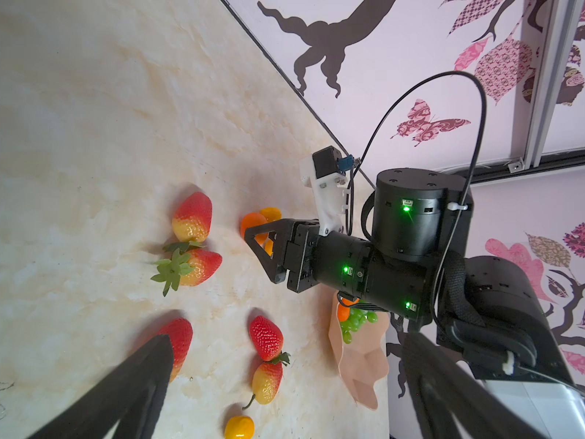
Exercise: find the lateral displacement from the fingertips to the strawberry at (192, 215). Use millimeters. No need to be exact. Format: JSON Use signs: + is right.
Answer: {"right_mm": -93}
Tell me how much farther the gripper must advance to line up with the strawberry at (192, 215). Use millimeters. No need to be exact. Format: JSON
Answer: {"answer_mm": 158}
